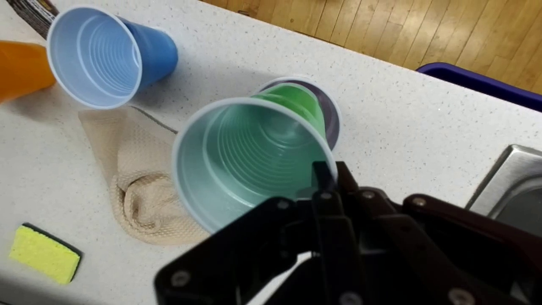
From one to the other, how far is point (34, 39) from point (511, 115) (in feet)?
1.979

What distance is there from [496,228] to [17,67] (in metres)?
0.457

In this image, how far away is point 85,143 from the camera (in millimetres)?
454

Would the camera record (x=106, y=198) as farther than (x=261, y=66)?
Yes

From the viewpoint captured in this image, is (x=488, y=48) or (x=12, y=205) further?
(x=488, y=48)

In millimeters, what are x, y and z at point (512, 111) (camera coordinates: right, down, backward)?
(282, -49, -365)

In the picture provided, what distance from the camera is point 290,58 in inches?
14.72

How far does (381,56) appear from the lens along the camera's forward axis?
3.627 ft

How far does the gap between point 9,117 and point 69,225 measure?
18.9 cm

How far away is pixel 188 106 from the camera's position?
16.23 inches

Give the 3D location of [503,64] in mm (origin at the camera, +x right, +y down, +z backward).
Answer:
(782, -299, -1056)

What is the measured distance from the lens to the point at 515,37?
1.022 metres

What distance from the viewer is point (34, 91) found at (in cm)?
40.5

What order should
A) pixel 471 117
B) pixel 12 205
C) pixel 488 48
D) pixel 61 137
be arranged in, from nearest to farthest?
pixel 471 117 < pixel 61 137 < pixel 12 205 < pixel 488 48

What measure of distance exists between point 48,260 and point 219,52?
1.559 feet

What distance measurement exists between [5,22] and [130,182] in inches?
10.32

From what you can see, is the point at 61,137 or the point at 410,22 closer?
the point at 61,137

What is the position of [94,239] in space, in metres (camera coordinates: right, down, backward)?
(-0.298, 0.146, -0.519)

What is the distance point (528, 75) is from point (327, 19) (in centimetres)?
70.8

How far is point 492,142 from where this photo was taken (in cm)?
38.0

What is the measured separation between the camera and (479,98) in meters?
0.364

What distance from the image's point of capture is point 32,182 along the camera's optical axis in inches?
19.43

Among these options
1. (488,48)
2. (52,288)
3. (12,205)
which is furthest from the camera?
(488,48)
